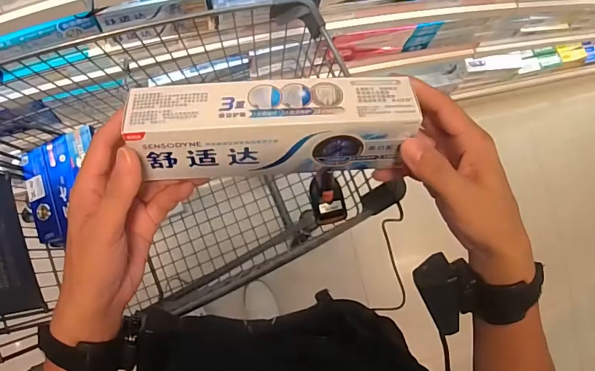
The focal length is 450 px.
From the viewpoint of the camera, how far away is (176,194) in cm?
31.3

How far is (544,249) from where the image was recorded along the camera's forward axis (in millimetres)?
1356

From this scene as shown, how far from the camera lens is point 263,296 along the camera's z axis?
123.8 centimetres

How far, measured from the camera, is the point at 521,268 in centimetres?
29.6

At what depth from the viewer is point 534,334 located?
0.311 meters

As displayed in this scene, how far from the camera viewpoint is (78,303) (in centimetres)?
26.3

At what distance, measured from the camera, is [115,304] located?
0.933 ft

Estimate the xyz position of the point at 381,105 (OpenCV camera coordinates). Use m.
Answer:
(0.053, -0.049, 0.276)

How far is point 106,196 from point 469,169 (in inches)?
9.34

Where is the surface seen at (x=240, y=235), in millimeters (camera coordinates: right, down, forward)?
(-111, 100, 877)

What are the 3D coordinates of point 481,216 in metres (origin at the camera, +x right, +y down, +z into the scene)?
(0.123, 0.022, 0.284)

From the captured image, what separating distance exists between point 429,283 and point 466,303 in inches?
1.54

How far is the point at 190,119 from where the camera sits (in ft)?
0.866

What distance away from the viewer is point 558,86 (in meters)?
1.375
